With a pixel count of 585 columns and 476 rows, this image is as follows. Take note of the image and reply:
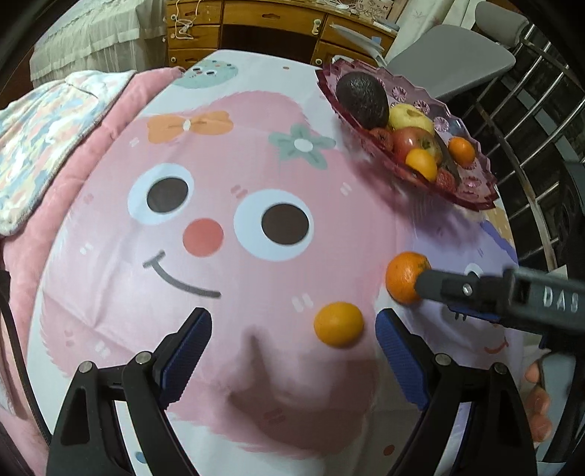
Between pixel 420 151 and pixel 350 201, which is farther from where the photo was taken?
pixel 350 201

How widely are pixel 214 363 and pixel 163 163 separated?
0.626 feet

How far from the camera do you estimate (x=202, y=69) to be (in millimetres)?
290

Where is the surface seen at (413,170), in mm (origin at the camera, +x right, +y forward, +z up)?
(96, 160, 55)

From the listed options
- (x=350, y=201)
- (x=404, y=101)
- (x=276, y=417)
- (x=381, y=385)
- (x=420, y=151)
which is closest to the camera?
(x=276, y=417)

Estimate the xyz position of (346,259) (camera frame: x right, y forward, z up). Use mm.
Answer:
(46, 194, -18)

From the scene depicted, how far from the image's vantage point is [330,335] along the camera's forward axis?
0.467ft

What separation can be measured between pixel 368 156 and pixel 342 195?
0.08 m

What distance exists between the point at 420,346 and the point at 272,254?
0.13 m

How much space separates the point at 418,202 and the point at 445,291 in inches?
6.77

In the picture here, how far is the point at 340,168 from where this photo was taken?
0.24 m

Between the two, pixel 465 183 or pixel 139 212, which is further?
pixel 465 183

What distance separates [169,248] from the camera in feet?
0.54

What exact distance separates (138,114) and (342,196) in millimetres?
284

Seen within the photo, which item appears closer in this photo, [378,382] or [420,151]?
[378,382]

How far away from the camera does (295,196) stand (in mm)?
210

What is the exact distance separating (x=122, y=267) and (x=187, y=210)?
76 millimetres

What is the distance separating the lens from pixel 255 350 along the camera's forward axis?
0.487 ft

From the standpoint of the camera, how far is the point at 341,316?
0.475 ft

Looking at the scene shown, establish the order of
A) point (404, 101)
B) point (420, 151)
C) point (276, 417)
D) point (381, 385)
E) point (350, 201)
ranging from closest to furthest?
point (276, 417) < point (381, 385) < point (420, 151) < point (350, 201) < point (404, 101)

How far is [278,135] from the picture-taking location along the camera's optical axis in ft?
0.79

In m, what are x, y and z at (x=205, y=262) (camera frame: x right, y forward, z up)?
(-0.067, 0.168, -0.019)

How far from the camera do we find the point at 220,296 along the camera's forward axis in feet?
0.52
